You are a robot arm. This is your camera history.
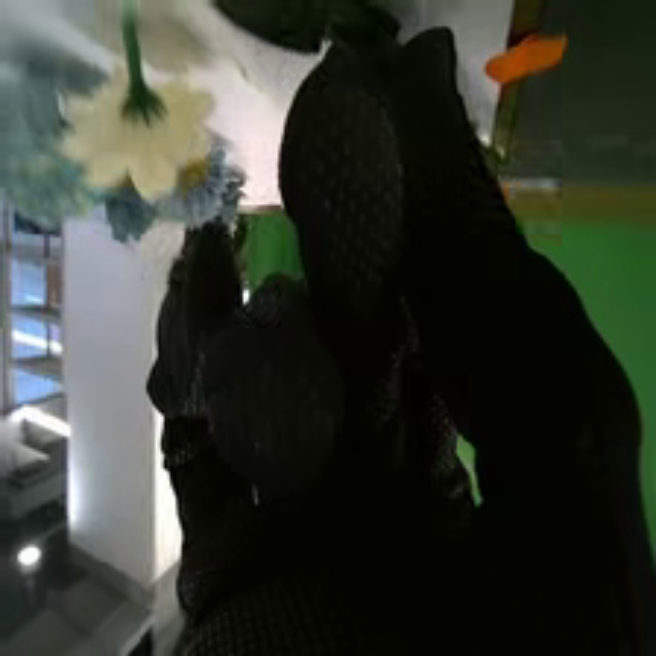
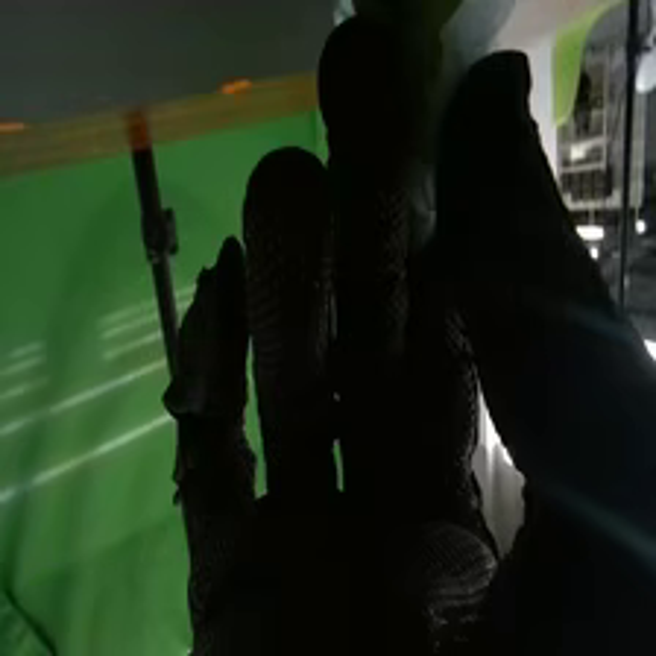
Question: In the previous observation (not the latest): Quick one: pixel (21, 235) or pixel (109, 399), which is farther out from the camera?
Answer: Pixel (21, 235).

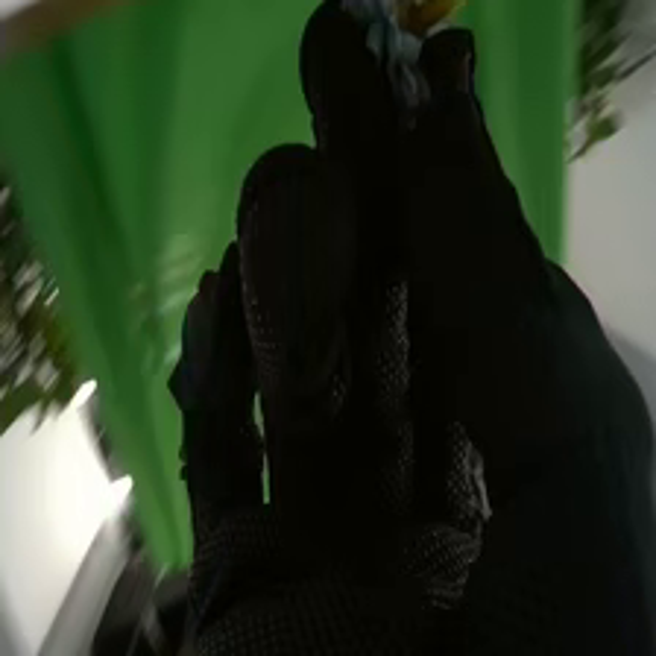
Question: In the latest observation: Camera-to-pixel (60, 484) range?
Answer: ~8.4ft.

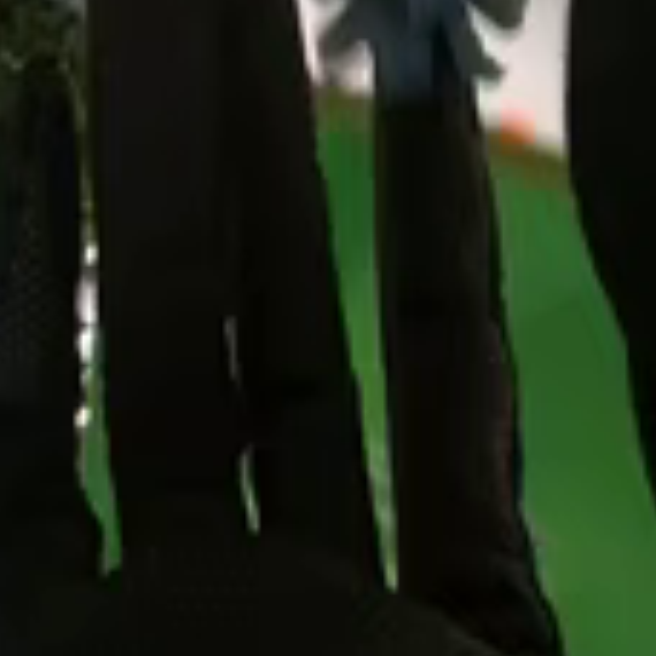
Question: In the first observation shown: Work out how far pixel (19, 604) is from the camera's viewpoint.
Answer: ~8.9ft.

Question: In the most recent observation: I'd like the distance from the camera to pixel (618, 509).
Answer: ~3.8ft.

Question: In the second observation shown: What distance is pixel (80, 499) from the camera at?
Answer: ~3.7ft.

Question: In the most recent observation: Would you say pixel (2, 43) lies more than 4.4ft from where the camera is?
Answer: Yes.

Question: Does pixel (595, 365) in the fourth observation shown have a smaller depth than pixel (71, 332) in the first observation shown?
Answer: Yes.

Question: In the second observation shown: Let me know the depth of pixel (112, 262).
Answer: ~3.7ft.

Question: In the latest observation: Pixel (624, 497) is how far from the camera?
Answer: ~3.8ft.

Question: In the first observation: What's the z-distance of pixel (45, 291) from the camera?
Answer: ~11.5ft.

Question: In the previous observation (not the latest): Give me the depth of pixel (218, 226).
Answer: ~4.0ft.

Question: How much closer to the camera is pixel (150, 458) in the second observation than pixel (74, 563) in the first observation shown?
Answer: 5.3ft.

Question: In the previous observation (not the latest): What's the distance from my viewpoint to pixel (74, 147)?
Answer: ~3.6ft.

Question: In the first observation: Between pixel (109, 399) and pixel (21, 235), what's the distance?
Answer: ~6.8ft.

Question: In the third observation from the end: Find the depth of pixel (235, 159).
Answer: ~3.9ft.

